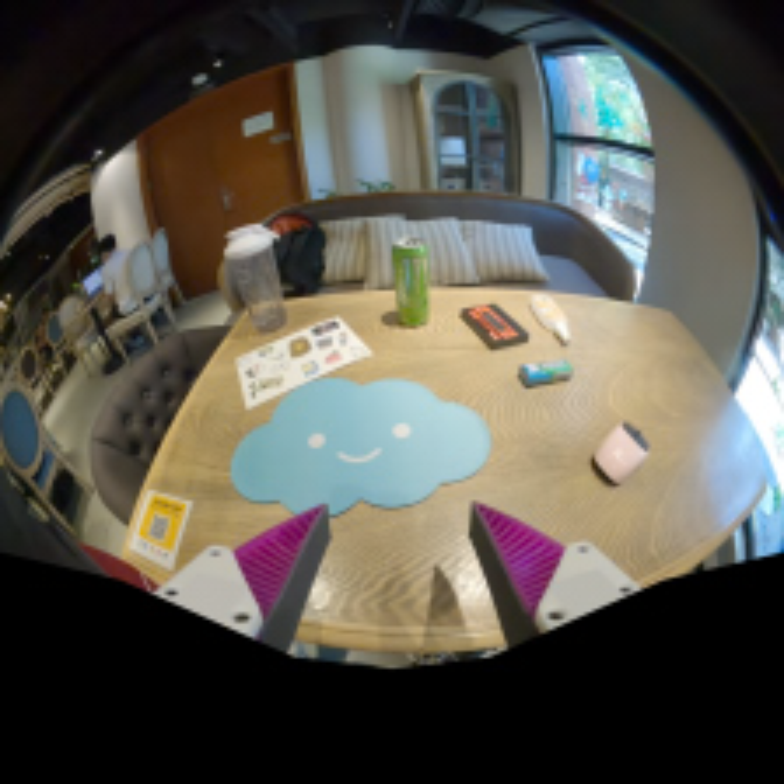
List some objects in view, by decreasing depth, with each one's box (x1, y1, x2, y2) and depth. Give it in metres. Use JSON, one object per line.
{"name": "striped pillow", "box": [318, 217, 368, 284], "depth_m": 1.272}
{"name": "black backpack", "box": [273, 224, 326, 294], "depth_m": 1.248}
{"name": "striped pillow", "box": [364, 217, 406, 290], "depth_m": 1.221}
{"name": "striped pillow", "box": [406, 217, 480, 287], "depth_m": 1.152}
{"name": "striped pillow", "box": [462, 220, 550, 284], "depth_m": 1.140}
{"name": "white plastic bottle", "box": [532, 294, 570, 346], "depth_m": 0.517}
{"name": "sticker sheet", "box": [234, 318, 371, 410], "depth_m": 0.500}
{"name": "clear plastic water bottle", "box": [224, 224, 287, 332], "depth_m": 0.471}
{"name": "green beverage can", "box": [392, 238, 430, 326], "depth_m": 0.450}
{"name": "blue cloud-shaped placemat", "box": [231, 378, 490, 514], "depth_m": 0.369}
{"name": "yellow QR code card", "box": [130, 490, 192, 570], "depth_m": 0.292}

